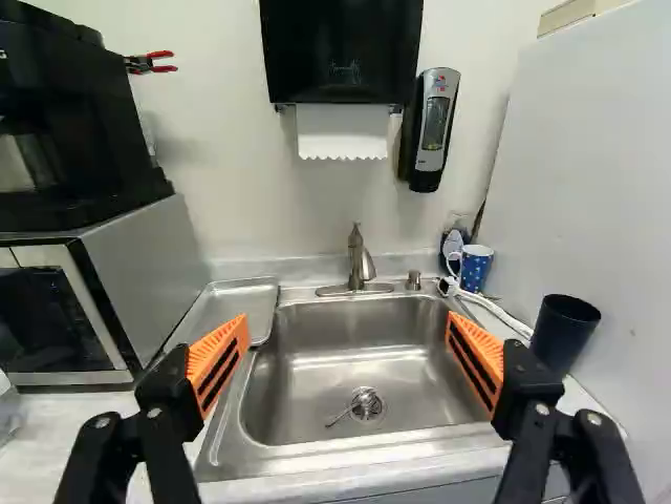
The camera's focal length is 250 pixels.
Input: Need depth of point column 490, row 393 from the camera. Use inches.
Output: I'd say 4.9 in.
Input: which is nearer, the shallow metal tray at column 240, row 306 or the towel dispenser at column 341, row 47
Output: The towel dispenser is in front.
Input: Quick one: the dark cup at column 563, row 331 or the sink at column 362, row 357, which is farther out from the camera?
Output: Looks like the sink.
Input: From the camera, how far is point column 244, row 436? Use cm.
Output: 42.0 cm, roughly.
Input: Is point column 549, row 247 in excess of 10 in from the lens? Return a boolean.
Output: True
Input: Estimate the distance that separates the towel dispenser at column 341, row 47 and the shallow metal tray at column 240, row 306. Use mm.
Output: My estimate is 685 mm.
